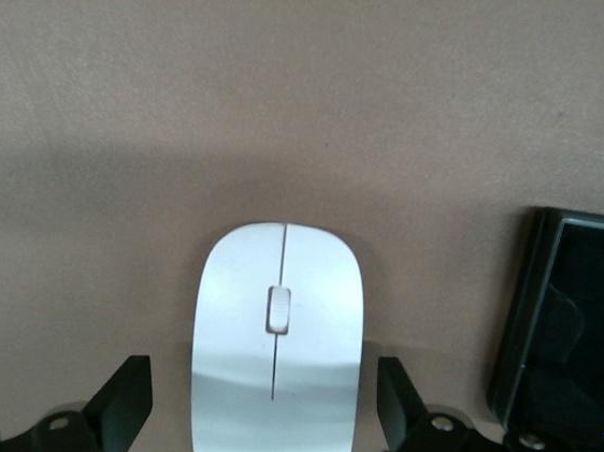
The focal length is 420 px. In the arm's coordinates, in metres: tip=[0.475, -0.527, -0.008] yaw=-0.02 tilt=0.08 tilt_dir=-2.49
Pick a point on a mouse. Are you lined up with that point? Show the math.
Mouse: at (278, 341)
Where the gripper would land: (264, 385)
Error right in the picture ≈ 0.009 m
Error up in the picture ≈ 0.030 m
Picture right, in the arm's axes = (cos(yaw), sin(yaw)) = (cos(-0.02), sin(-0.02)) = (1.000, -0.020)
Picture up, in the arm's axes = (-sin(yaw), cos(yaw)) = (0.020, 1.000)
Move = error right × picture right + error up × picture up = 0.009 × (1.000, -0.020) + 0.030 × (0.020, 1.000) = (0.010, 0.030) m
Target = tip + move = (0.475, -0.527) + (0.010, 0.030) = (0.485, -0.497) m
Length of the move = √(0.010² + 0.030²) = 0.032 m
Lined up (within 0.02 m)? 0.032 ≥ 0.02, so no
